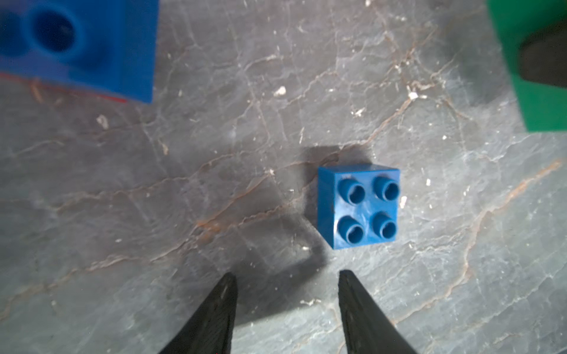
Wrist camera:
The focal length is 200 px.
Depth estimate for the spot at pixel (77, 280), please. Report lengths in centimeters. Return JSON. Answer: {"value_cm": 8.2}
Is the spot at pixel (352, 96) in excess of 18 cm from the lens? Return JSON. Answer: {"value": false}
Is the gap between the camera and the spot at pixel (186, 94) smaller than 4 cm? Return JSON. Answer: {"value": false}
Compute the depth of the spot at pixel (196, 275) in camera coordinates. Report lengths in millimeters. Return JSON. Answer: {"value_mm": 92}
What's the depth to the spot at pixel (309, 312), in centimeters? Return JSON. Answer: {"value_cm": 11.0}
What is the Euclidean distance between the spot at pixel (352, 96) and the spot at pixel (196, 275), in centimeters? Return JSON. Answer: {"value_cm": 11.0}
